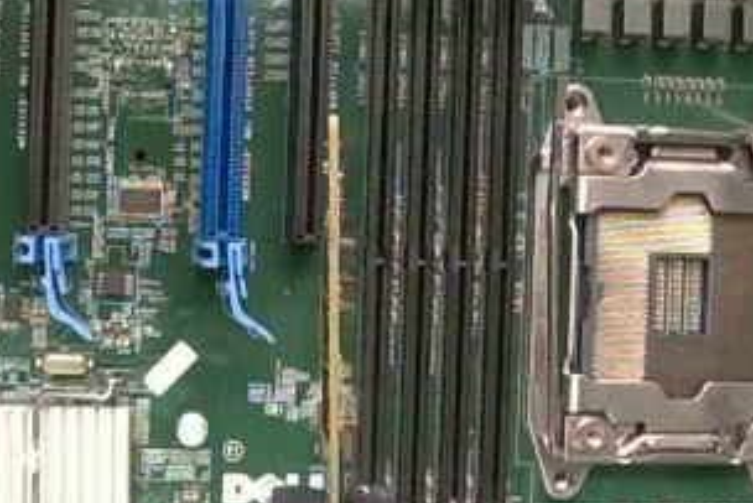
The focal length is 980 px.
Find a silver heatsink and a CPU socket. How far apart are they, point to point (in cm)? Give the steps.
Silver heatsink: pixel (30, 476), depth ≈ 22.6 cm
CPU socket: pixel (674, 271), depth ≈ 24.5 cm
Offset in the image plane ≈ 16.4 cm
Depth offset = 24.5 - 22.6 = 1.9 cm
Distance = sqrt(offset in the image plane^2 + depth offset^2) = sqrt(16.4^2 + 1.9^2) = 16.5 cm
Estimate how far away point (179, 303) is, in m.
0.235
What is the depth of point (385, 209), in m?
0.238
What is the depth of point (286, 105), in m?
0.237
